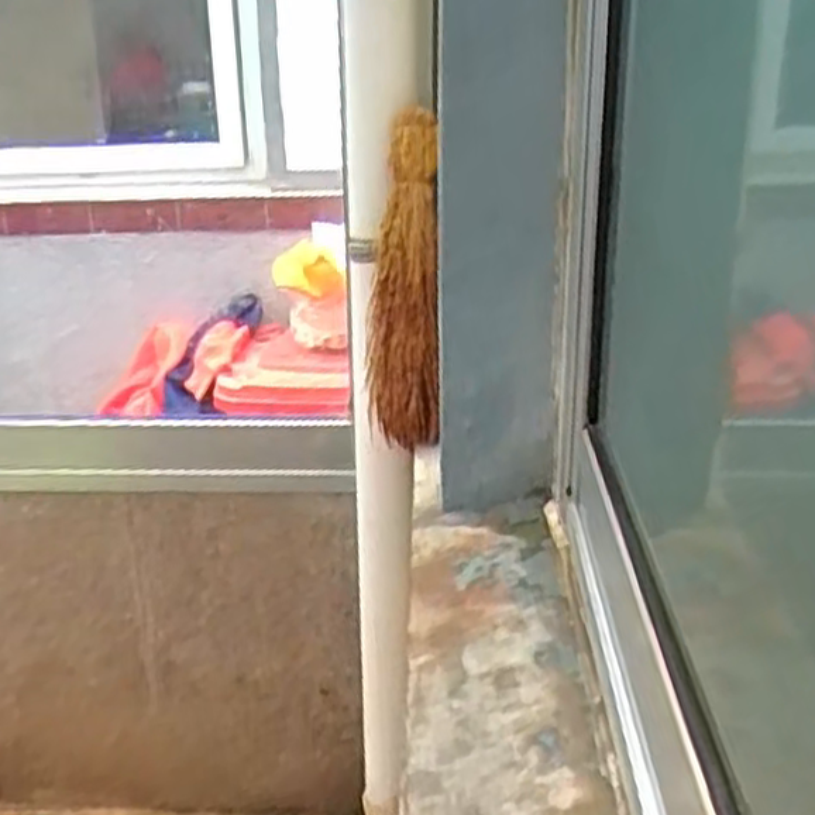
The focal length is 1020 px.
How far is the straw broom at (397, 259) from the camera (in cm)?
102.2
